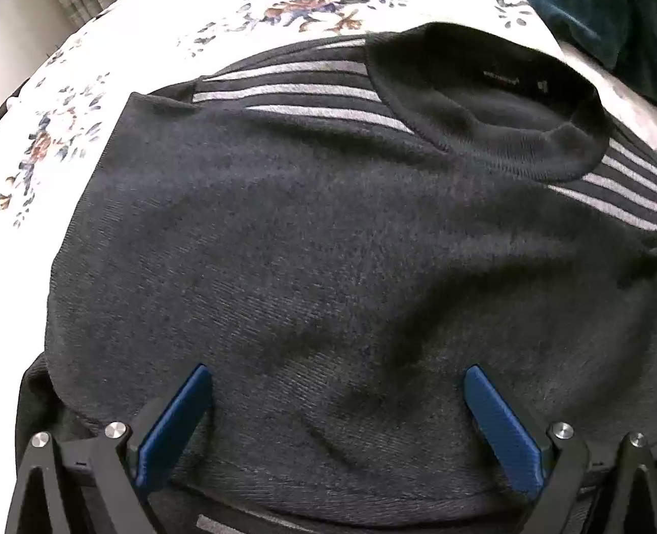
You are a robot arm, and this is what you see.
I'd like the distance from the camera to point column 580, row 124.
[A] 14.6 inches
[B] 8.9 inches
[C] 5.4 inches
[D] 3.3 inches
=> [C] 5.4 inches
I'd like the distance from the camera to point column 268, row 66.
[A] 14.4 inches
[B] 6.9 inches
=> [B] 6.9 inches
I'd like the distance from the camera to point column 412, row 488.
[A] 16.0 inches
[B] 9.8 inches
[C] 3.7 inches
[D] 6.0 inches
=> [C] 3.7 inches
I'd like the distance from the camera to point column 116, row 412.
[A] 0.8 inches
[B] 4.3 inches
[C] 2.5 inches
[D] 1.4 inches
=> [B] 4.3 inches
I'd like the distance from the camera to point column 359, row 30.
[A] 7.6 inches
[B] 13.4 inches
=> [A] 7.6 inches
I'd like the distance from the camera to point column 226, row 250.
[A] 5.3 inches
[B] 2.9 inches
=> [A] 5.3 inches
